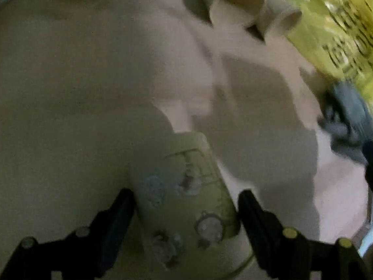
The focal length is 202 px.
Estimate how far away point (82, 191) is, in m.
0.134
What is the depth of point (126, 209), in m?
0.102
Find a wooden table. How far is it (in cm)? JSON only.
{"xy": [61, 89], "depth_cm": 14.2}
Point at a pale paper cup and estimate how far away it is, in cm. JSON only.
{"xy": [186, 206], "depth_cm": 9.3}
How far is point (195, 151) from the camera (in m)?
0.110
